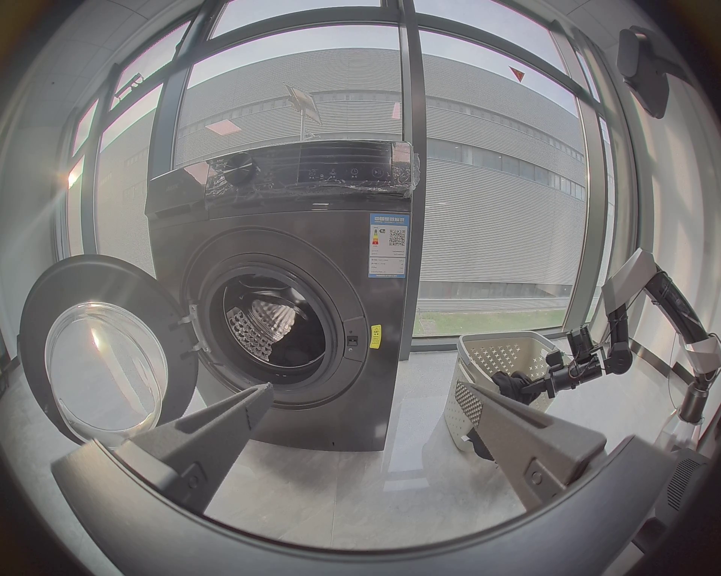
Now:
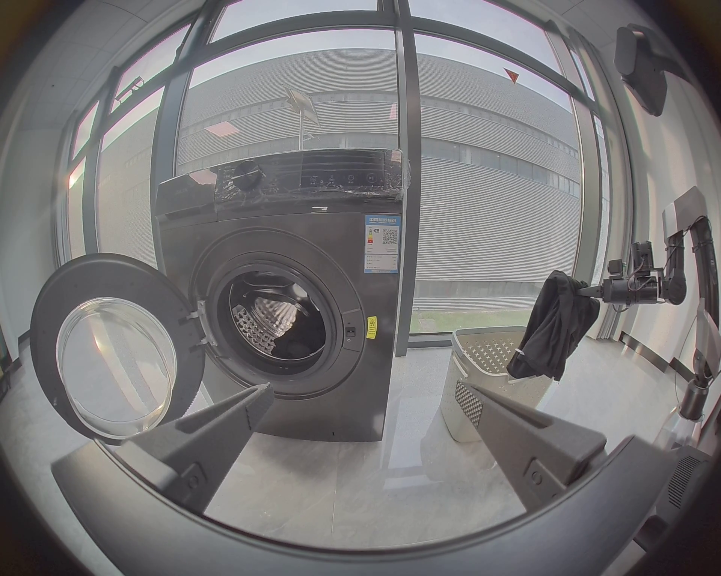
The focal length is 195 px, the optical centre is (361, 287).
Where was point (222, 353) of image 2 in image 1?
[216, 359]
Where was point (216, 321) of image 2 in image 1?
[209, 326]
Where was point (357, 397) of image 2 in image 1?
[358, 407]
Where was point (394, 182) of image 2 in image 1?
[403, 177]
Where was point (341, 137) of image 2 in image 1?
[342, 134]
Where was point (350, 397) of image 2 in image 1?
[351, 407]
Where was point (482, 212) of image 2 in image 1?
[487, 213]
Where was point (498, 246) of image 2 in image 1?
[503, 248]
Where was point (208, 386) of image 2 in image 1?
[202, 392]
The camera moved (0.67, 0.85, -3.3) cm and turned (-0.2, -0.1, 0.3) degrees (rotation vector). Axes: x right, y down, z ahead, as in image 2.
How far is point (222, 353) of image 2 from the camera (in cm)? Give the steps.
In image 1: (216, 359)
Lens distortion: too large to triangulate
Depth by eye ≈ 45.0 cm
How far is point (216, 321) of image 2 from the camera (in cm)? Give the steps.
In image 1: (209, 326)
Lens distortion: too large to triangulate
Depth by eye ≈ 41.5 cm
